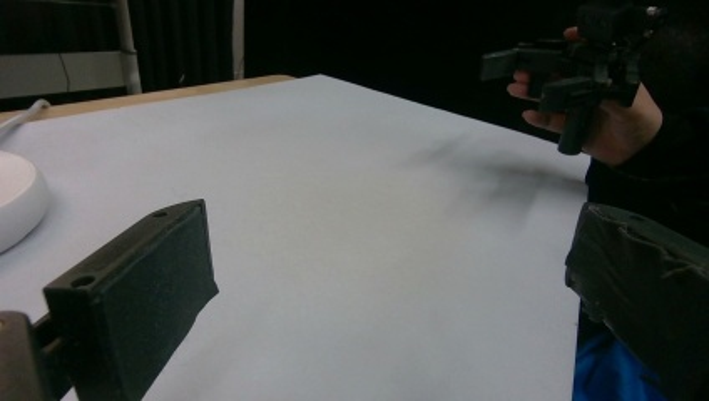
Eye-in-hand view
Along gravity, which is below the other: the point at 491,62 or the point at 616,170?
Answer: the point at 616,170
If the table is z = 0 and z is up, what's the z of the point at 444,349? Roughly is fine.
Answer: around 0 millimeters
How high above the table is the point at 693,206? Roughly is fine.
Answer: around 29 millimeters
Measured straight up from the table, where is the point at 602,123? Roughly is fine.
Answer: around 82 millimeters
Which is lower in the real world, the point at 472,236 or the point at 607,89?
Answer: the point at 472,236
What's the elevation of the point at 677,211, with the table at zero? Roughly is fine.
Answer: around 19 millimeters
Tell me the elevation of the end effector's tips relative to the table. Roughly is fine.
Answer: around 100 millimeters
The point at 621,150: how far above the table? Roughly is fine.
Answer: around 60 millimeters
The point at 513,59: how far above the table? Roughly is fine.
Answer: around 122 millimeters
